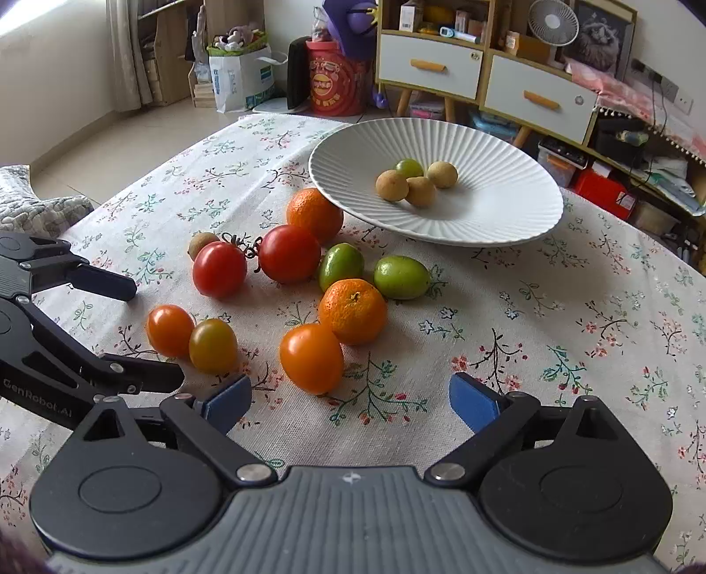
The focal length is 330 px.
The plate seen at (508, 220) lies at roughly 8.6 inches from the camera.
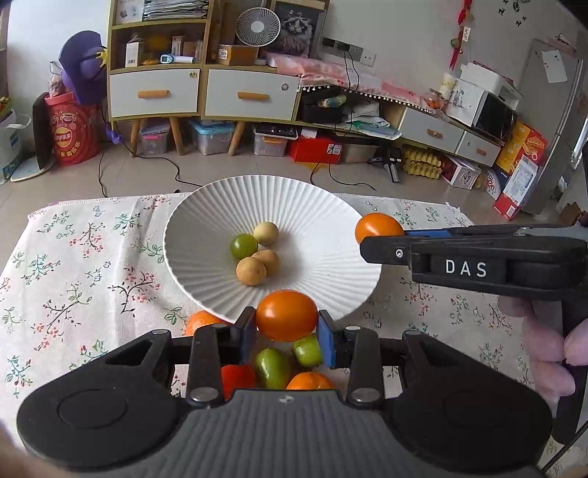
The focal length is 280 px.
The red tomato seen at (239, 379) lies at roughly 6.5 inches from the camera.
